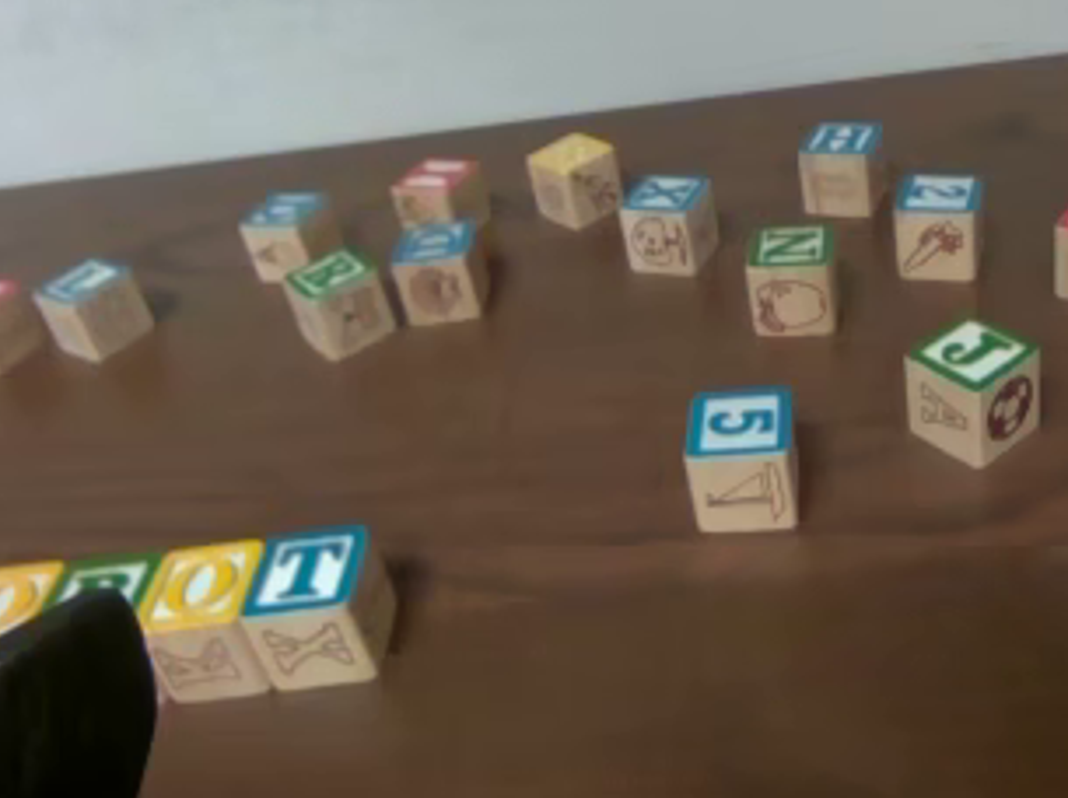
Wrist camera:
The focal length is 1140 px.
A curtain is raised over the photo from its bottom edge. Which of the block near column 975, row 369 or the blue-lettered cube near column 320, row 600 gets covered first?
The blue-lettered cube
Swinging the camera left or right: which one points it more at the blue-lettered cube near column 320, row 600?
Left
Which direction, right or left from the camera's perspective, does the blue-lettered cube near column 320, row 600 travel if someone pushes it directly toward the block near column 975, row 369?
Right
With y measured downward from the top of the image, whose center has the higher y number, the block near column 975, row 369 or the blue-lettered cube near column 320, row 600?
The blue-lettered cube
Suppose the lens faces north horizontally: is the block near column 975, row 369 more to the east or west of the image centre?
East
